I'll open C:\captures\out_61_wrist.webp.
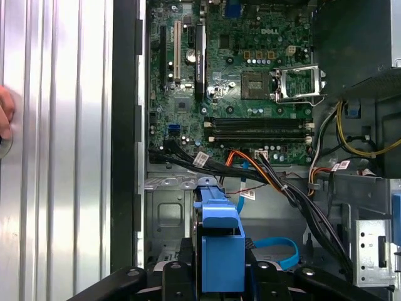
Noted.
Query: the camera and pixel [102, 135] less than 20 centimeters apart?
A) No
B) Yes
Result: A)
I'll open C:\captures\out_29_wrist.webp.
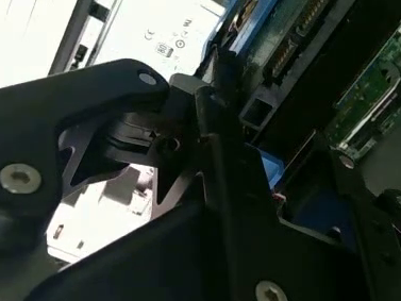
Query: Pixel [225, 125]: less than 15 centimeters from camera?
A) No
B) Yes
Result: B)
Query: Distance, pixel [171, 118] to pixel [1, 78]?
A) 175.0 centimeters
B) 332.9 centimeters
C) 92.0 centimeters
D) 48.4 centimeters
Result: D)
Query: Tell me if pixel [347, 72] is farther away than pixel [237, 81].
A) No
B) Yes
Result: A)
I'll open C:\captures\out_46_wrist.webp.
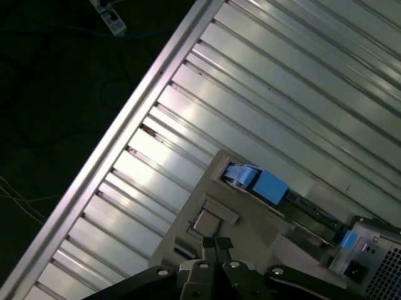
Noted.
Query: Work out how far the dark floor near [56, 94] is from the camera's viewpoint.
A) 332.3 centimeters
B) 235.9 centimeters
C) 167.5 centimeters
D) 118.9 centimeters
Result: D)
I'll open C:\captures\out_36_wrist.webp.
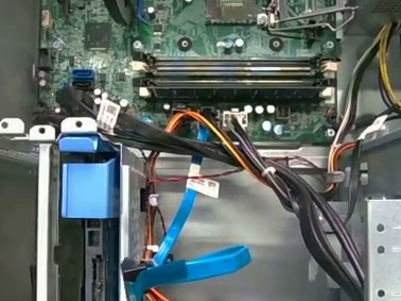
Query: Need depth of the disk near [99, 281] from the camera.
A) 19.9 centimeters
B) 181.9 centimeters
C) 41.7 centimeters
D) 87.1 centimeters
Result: A)
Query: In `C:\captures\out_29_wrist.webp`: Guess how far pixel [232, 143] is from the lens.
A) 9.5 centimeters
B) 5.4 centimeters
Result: A)
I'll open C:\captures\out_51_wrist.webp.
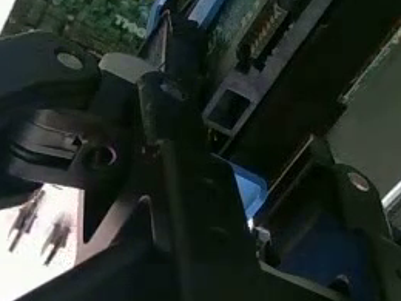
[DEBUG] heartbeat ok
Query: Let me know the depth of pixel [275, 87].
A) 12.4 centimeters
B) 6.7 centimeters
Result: A)
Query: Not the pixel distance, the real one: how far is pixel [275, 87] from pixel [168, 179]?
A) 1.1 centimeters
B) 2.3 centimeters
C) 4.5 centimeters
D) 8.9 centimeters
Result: C)
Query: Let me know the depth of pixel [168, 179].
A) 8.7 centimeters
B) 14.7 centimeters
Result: A)
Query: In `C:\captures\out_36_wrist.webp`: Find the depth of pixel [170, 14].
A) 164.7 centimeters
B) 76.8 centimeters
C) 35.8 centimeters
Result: C)
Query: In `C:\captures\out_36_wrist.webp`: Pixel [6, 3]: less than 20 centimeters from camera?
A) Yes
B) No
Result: B)
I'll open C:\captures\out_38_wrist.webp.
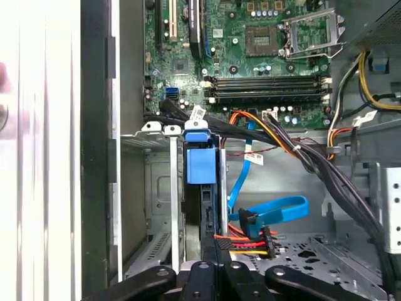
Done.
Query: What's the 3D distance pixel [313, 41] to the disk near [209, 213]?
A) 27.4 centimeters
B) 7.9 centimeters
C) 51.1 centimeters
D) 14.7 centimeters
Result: A)
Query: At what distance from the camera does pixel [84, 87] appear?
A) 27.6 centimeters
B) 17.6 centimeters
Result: B)
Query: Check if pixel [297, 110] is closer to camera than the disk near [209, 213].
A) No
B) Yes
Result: A)
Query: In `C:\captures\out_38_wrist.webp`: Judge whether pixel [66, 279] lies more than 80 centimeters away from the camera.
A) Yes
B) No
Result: B)
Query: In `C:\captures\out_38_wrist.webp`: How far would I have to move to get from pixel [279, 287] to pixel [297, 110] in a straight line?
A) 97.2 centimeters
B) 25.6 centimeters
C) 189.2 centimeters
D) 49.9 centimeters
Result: B)
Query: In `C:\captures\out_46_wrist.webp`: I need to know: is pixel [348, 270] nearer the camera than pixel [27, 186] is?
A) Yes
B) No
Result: A)
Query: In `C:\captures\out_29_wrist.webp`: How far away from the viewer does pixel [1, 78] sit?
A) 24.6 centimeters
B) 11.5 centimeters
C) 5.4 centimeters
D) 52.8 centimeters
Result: D)
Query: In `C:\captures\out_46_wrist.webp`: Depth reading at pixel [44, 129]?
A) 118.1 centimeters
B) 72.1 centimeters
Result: A)
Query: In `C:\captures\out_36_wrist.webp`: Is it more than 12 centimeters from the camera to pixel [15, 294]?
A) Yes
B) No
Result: A)
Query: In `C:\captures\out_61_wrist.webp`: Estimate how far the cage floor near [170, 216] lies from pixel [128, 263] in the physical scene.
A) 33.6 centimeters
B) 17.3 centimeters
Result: B)
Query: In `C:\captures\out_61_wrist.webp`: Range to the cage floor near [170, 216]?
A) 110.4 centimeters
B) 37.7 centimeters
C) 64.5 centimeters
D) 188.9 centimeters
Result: B)
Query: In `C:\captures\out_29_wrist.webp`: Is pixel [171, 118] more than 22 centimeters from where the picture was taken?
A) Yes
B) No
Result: B)
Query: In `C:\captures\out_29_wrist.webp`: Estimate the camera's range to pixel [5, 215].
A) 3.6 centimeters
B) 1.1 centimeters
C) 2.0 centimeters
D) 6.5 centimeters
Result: D)
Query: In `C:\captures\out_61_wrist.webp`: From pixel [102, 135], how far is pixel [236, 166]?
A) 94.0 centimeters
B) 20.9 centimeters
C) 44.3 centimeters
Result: B)
